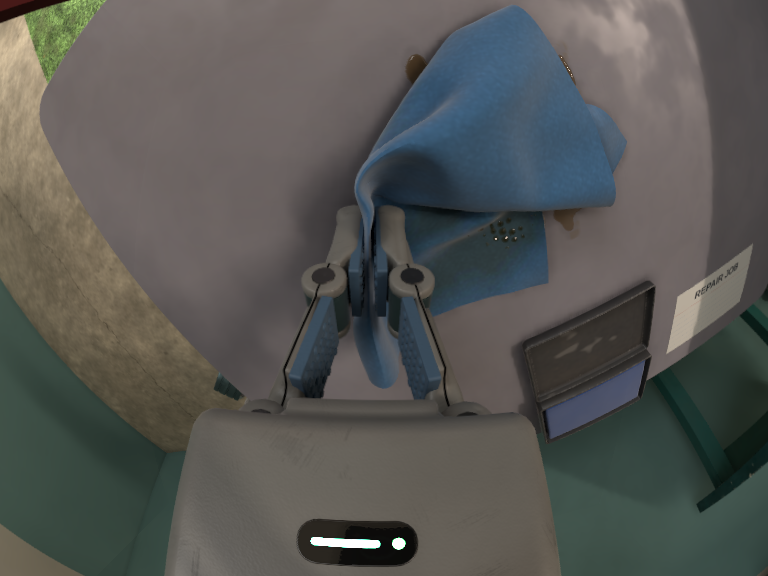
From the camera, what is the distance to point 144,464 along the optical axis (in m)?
1.321

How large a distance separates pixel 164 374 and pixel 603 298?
4.712 feet

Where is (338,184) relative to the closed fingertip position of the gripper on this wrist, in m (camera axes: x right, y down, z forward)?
(-0.015, -0.030, 0.006)

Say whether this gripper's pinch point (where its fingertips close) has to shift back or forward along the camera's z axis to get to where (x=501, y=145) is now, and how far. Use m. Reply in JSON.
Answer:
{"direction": "back", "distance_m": 0.033}

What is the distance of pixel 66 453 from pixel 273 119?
1.997m

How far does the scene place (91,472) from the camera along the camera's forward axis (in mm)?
972

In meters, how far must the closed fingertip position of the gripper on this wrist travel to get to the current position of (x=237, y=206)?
0.072

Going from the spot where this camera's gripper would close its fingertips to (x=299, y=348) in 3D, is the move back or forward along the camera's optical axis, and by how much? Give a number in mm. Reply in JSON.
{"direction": "back", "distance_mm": 53}

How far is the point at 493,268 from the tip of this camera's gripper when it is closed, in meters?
0.072

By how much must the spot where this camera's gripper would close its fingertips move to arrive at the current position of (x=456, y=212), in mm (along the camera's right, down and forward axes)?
(40, -18, 12)

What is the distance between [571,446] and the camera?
2.271 feet

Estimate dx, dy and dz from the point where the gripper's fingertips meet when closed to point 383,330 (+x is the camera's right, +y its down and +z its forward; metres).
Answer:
(0.006, 0.037, 0.009)

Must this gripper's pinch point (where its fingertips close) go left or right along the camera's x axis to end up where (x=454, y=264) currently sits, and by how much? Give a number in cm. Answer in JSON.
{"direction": "right", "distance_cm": 4.3}

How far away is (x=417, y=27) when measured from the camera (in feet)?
0.335

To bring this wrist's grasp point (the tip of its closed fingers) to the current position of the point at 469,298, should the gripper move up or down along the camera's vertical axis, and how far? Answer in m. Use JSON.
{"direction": "down", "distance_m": 0.024}

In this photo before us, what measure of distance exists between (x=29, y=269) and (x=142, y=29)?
162.4 centimetres

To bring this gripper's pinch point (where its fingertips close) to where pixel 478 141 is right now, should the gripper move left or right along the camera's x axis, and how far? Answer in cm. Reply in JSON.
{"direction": "right", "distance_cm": 3.8}

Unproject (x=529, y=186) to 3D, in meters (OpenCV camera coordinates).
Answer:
(0.060, -0.042, 0.118)

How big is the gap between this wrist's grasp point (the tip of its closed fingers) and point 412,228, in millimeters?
27

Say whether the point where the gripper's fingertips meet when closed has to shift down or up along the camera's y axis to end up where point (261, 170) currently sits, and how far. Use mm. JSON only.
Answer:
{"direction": "up", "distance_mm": 37}
